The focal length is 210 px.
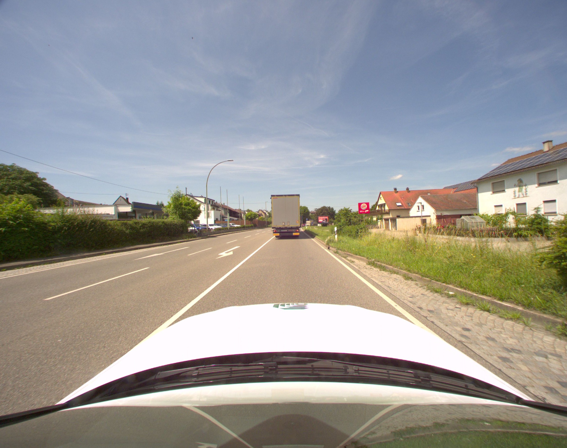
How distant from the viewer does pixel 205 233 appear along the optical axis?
25.7 meters

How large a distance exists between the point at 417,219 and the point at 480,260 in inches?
1471

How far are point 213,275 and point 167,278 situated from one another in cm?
123

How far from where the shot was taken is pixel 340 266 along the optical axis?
719cm

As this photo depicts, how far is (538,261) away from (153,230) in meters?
20.1

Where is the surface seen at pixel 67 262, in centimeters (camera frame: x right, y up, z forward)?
(-1017, -180, 978)

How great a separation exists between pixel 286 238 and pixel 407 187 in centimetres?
4788

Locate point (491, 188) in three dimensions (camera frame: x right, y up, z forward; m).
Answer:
(25.08, 4.18, 26.05)

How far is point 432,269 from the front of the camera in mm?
5475

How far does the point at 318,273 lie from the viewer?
20.8ft

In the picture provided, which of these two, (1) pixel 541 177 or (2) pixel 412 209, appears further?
(2) pixel 412 209

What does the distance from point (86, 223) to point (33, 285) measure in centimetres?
803

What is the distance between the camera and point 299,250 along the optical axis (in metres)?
11.5

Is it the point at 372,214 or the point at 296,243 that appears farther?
the point at 372,214

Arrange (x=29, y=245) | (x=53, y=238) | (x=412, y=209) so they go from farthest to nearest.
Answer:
(x=412, y=209) > (x=53, y=238) > (x=29, y=245)

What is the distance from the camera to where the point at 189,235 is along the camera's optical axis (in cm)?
2190

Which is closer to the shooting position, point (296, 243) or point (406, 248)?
point (406, 248)

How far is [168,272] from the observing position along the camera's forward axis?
6.76m

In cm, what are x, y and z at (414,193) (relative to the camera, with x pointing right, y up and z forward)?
(3210, 737, 5353)

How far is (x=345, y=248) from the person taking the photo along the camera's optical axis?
9917mm

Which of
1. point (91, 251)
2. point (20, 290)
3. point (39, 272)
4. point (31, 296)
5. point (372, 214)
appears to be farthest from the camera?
point (372, 214)

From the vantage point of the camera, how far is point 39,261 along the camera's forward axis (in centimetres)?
926

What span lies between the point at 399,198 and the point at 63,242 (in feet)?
189
